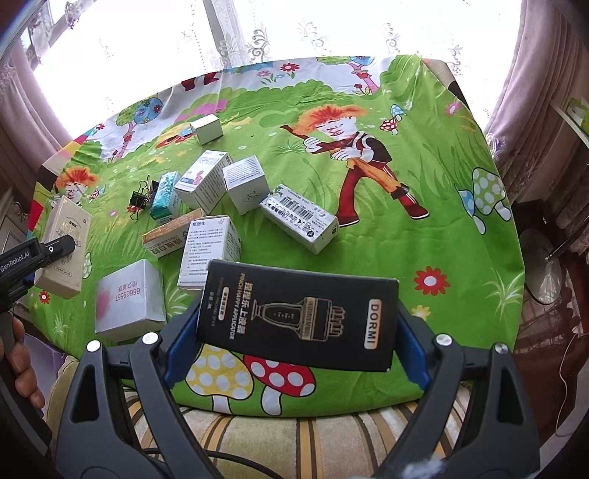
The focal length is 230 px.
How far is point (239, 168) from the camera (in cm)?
22.9
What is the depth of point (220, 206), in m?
0.255
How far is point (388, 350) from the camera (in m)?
0.073
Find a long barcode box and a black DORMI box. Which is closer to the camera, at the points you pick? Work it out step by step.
Long barcode box: pixel (298, 217), depth: about 20.1 cm
Black DORMI box: pixel (298, 317), depth: about 8.3 cm
Depths: 8.3 < 20.1
Answer: black DORMI box
